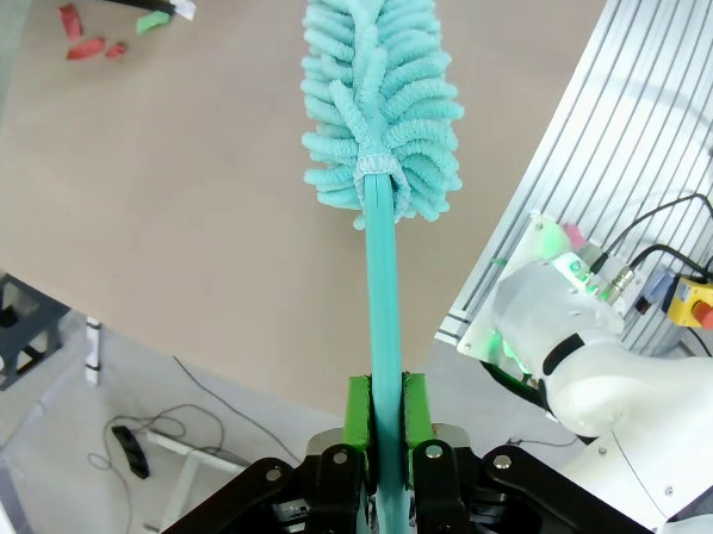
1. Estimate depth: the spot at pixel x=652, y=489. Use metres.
about 0.24m
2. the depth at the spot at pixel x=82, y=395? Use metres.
about 1.69m
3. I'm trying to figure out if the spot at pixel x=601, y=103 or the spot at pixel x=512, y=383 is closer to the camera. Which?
the spot at pixel x=601, y=103
